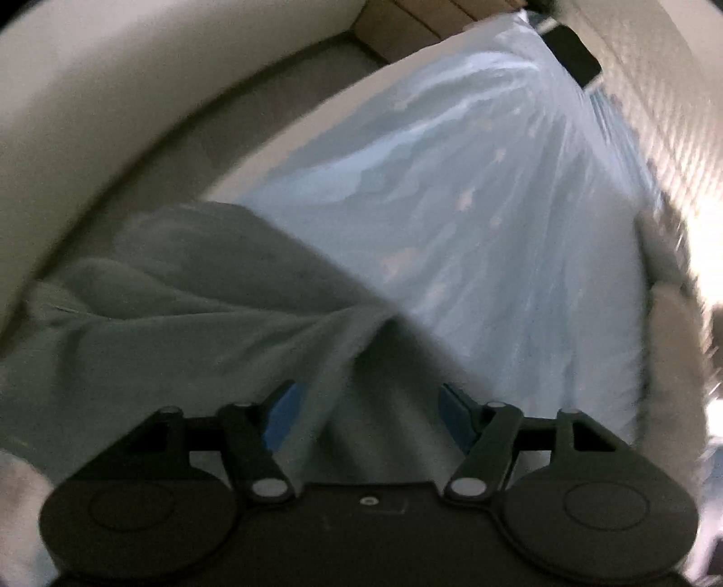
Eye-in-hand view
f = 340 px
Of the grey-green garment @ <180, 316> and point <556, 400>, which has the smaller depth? the grey-green garment @ <180, 316>
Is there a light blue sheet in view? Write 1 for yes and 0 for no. 1
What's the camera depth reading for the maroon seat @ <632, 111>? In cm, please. No maroon seat in view, so I can't say.
